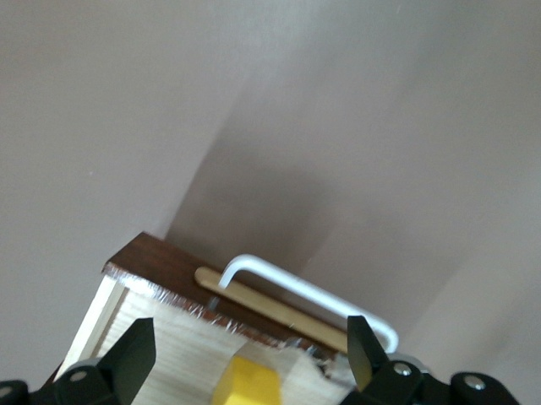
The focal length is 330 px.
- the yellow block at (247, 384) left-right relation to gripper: left
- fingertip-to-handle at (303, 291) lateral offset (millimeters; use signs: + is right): 37
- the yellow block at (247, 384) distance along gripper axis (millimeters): 106
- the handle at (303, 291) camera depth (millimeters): 266
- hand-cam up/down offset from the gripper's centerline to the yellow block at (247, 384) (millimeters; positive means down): 110
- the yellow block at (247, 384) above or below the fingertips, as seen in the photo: below
